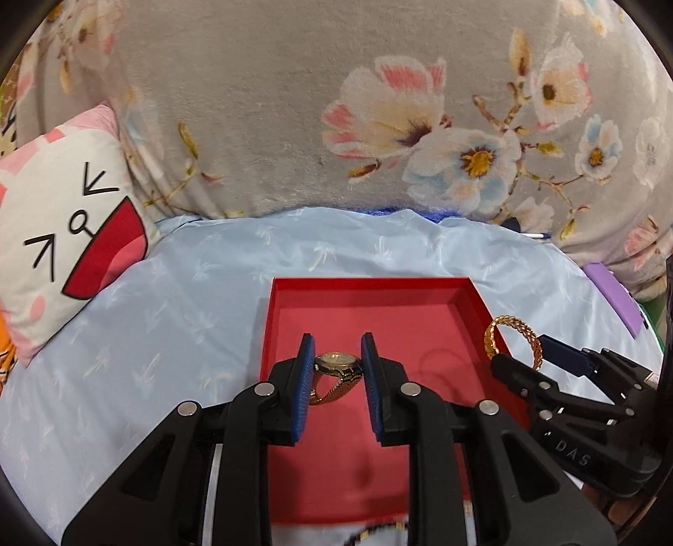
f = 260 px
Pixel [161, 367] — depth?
Approx. 9 inches.

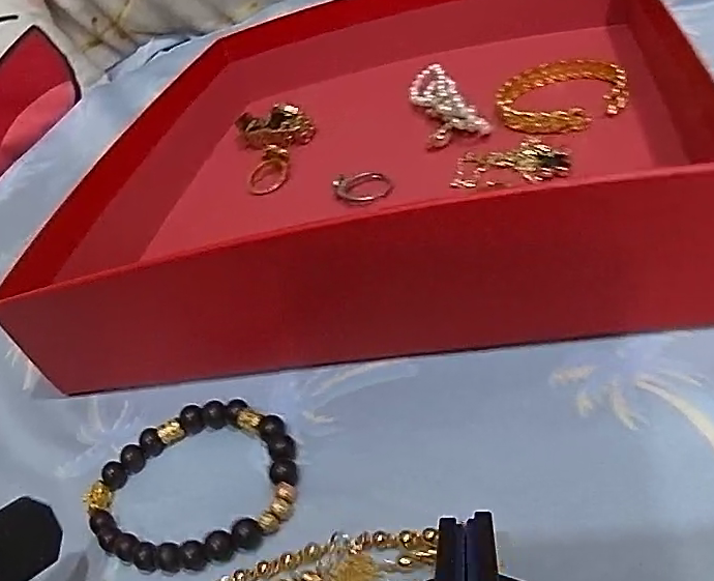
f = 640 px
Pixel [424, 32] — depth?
Approx. 14 inches.

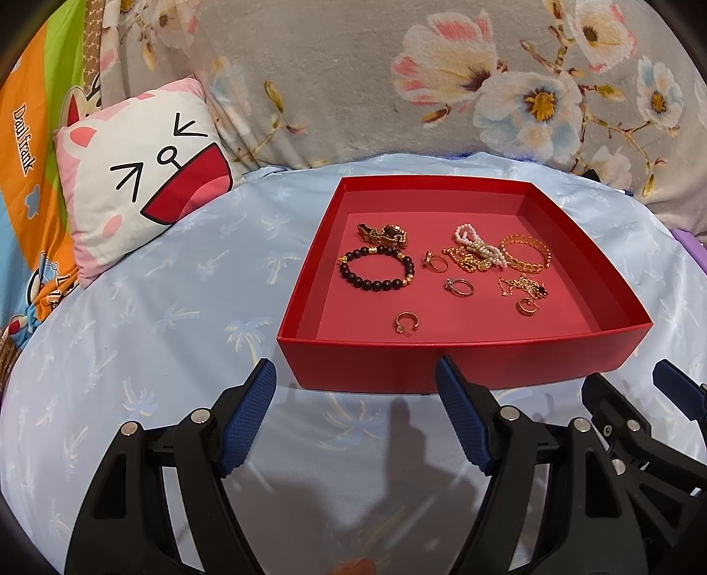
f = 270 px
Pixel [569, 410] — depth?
Approx. 5 inches.

